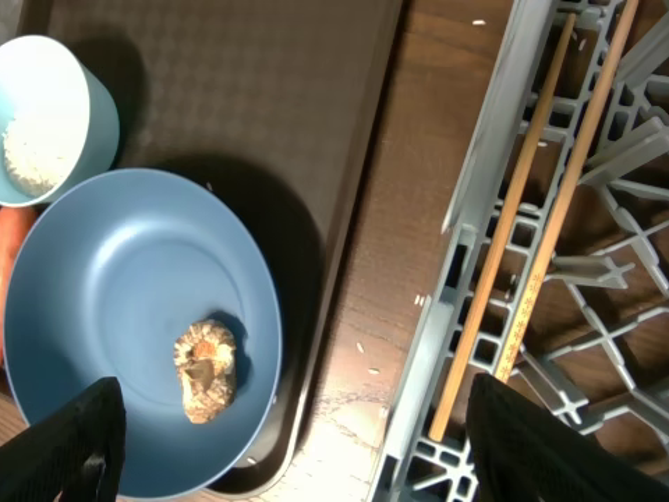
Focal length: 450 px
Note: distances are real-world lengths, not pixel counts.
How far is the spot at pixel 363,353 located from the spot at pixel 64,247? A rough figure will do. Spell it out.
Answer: twenty-one centimetres
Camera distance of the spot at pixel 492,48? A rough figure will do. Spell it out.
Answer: twenty-seven centimetres
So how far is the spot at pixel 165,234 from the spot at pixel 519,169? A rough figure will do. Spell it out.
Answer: twenty-three centimetres
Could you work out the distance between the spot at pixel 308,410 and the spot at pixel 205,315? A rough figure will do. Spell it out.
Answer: nine centimetres
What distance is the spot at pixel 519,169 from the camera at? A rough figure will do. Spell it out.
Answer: twenty-five centimetres
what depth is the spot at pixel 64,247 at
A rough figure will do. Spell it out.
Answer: thirty centimetres
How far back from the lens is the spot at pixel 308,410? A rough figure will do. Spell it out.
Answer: twenty-nine centimetres
